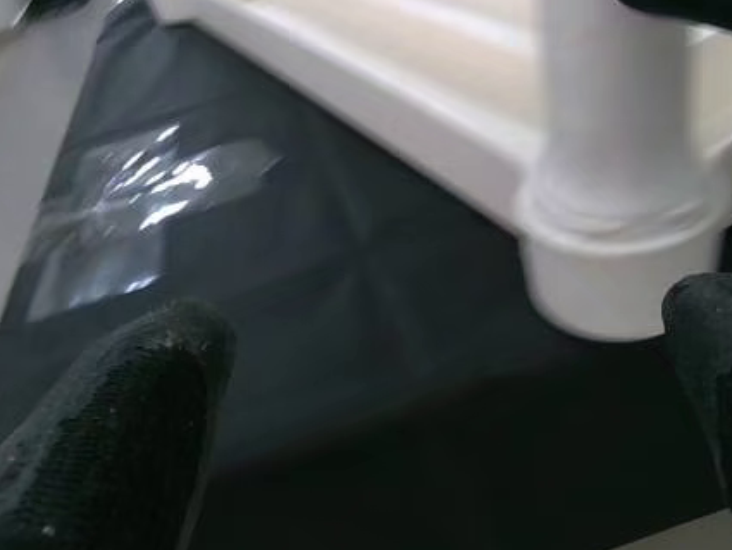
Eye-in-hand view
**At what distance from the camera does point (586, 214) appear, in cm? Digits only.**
20.0

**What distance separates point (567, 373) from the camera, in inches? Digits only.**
9.3

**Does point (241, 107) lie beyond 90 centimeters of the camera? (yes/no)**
No.

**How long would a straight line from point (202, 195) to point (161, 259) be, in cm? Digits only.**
4.8

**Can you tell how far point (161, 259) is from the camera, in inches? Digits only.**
12.8

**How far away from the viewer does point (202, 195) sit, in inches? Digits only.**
14.1

